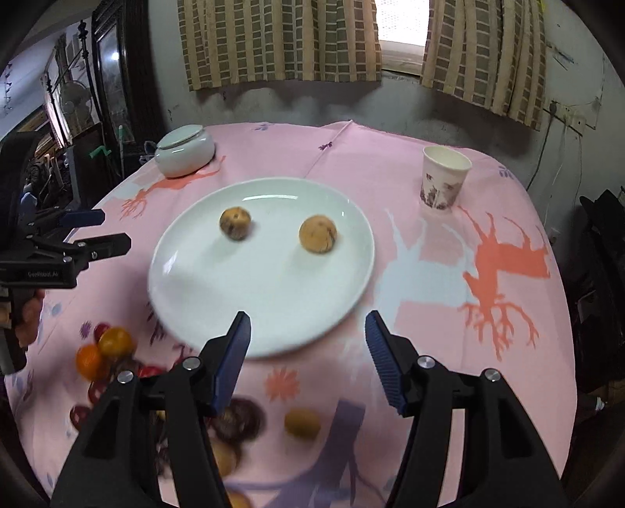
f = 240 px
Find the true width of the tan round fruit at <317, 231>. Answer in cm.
roughly 4.0 cm
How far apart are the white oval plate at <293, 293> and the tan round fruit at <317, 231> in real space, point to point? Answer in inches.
roughly 2.6 in
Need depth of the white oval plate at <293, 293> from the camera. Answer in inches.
roughly 9.2 in
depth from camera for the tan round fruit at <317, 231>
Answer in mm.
roughly 246 mm
